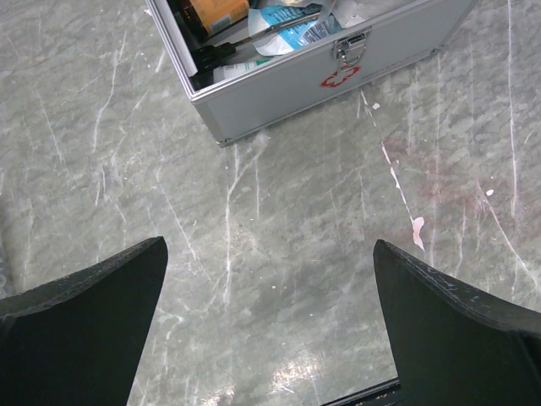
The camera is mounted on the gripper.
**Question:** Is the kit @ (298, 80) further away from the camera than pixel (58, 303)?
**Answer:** yes

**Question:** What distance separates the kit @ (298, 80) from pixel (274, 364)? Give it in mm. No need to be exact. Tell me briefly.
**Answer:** Close to 257 mm.

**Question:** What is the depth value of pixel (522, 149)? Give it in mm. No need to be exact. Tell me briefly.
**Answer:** 358 mm.

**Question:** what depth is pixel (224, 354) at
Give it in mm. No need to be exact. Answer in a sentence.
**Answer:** I'd say 345 mm.

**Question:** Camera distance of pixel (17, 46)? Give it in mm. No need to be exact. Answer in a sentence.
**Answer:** Pixel (17, 46) sits about 393 mm away.

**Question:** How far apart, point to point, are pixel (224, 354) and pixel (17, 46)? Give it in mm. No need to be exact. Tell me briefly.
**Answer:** Just about 384 mm.

